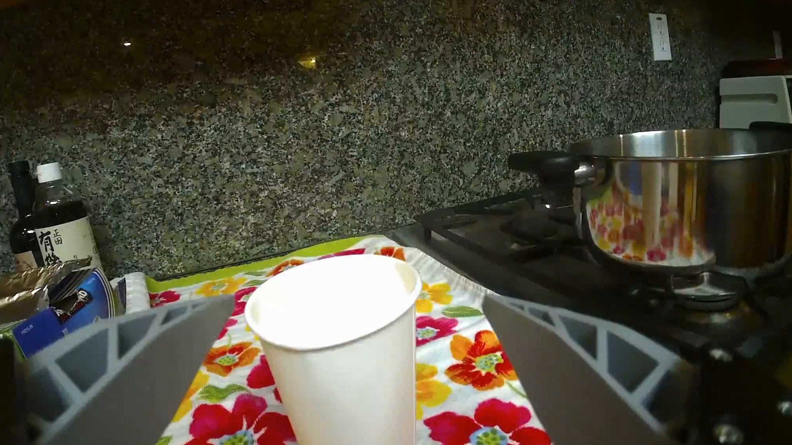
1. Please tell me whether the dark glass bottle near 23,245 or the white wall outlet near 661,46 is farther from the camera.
white wall outlet
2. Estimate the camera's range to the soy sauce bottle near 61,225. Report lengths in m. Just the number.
0.431
